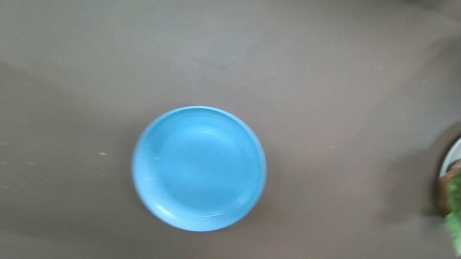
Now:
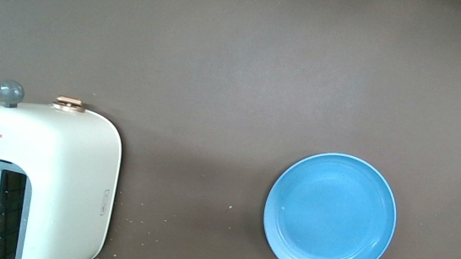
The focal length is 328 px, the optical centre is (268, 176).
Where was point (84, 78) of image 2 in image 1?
out of view
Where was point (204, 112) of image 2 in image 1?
[74, 52]
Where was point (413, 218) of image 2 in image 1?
[285, 177]
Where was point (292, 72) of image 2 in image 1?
[169, 21]
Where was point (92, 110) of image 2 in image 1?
out of view
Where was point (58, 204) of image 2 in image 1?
out of view
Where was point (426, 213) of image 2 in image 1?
[298, 173]
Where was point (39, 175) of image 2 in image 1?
out of view
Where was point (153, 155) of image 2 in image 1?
[15, 93]
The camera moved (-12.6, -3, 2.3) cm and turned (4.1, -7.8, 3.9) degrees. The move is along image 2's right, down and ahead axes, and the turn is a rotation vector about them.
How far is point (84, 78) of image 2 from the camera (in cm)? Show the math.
In image 1: out of view, so can't triangulate
Depth by eye ≈ 46.8 cm
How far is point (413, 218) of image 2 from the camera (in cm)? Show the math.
In image 1: (285, 177)
Lens distortion: small
With the camera's turn undone = (285, 177) rotated by (-4.1, 7.8, -3.9) degrees = (331, 198)
Parallax in x = 331 − 413 = -82 px
Pixels from centre = 331 − 268 = 63 px
Depth = (focal length × move right − pixels from centre × move ahead) ÷ parallax = (328 × (-12.6) − 63 × 2.3) ÷ (-82) = (-4132.8 − 144.9) ÷ (-82) = -4277.7 ÷ (-82) = 52.2 cm
